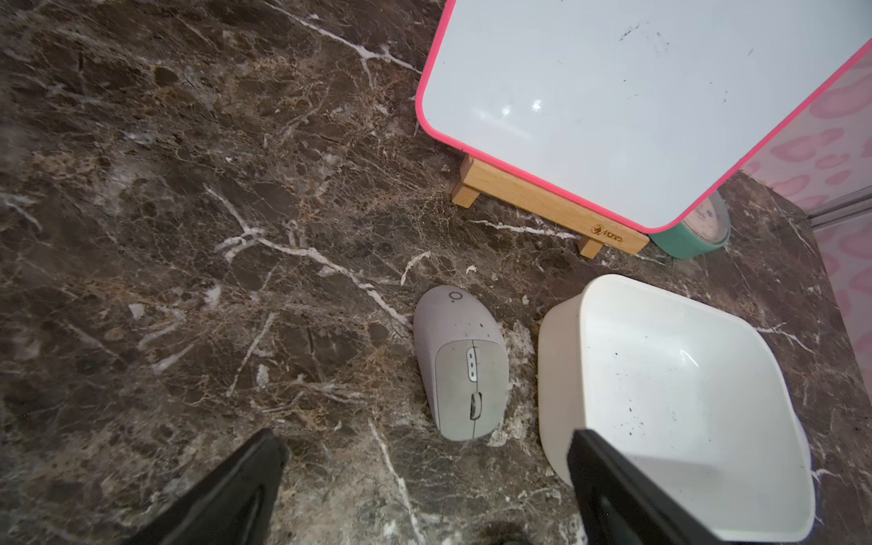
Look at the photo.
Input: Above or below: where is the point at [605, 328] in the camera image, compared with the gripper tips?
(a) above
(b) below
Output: (a) above
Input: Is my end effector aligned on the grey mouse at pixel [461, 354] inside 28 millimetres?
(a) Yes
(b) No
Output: (b) No
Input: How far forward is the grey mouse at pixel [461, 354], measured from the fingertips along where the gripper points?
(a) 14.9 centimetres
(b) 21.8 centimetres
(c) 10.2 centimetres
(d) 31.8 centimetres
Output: (c) 10.2 centimetres
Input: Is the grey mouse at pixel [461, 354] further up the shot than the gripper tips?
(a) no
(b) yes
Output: (b) yes
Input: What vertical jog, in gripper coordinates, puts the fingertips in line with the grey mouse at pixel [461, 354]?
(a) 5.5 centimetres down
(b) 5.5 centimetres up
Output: (a) 5.5 centimetres down
